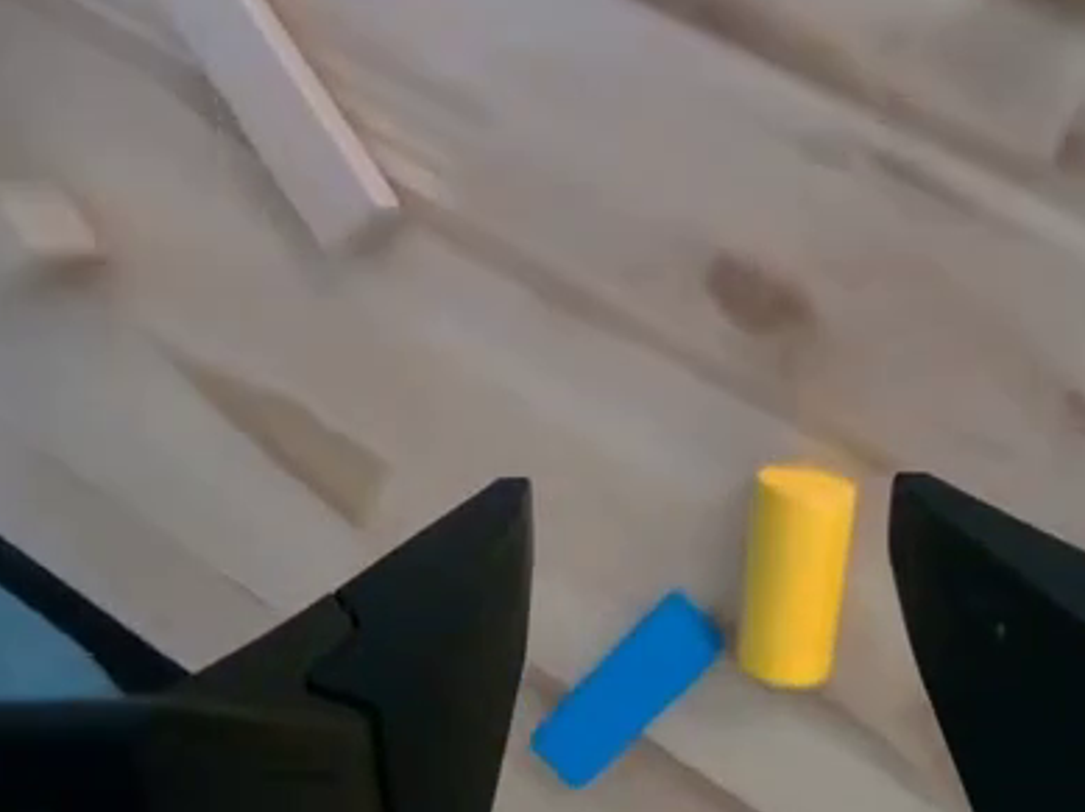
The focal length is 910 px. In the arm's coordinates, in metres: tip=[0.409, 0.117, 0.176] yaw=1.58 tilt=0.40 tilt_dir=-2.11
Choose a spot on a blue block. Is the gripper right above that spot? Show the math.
Blue block: at (670, 645)
Where the gripper would land: (873, 332)
Error right in the picture ~ -0.058 m
Error up in the picture ~ -0.103 m
Picture right, in the arm's axes = (cos(yaw), sin(yaw)) = (cos(1.58), sin(1.58)) = (-0.009, 1.000)
Picture up, in the arm's axes = (-sin(yaw), cos(yaw)) = (-1.000, -0.009)
Move = error right * picture right + error up * picture up = -0.058 * (-0.009, 1.000) + (-0.103) * (-1.000, -0.009) = (0.104, -0.057) m
Goal = tip + move = (0.409, 0.117) + (0.104, -0.057) = (0.513, 0.060) m
Distance to move = sqrt(0.104**2 + (-0.057)**2) = 0.119 m
Lined up (within 0.02 m)? 0.119 >= 0.02, so no
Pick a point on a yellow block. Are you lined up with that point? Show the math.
Yellow block: at (796, 573)
Where the gripper would land: (873, 332)
Error right in the picture ~ -0.017 m
Error up in the picture ~ -0.070 m
Picture right, in the arm's axes = (cos(yaw), sin(yaw)) = (cos(1.58), sin(1.58)) = (-0.009, 1.000)
Picture up, in the arm's axes = (-sin(yaw), cos(yaw)) = (-1.000, -0.009)
Move = error right * picture right + error up * picture up = -0.017 * (-0.009, 1.000) + (-0.070) * (-1.000, -0.009) = (0.070, -0.016) m
Goal = tip + move = (0.409, 0.117) + (0.070, -0.016) = (0.479, 0.101) m
Distance to move = sqrt(0.070**2 + (-0.016)**2) = 0.072 m
Lined up (within 0.02 m)? 0.072 >= 0.02, so no
